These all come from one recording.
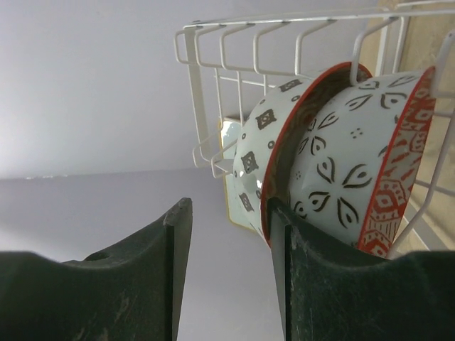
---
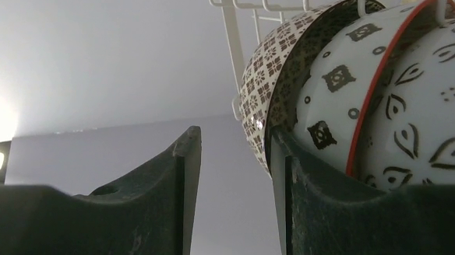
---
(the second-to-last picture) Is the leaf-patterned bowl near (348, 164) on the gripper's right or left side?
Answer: right
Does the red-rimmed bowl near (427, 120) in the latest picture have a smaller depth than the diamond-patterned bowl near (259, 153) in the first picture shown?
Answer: yes
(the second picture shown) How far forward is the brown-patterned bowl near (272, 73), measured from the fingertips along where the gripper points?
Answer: about 13 millimeters
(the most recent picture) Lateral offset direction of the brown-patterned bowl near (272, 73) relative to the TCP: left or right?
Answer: right
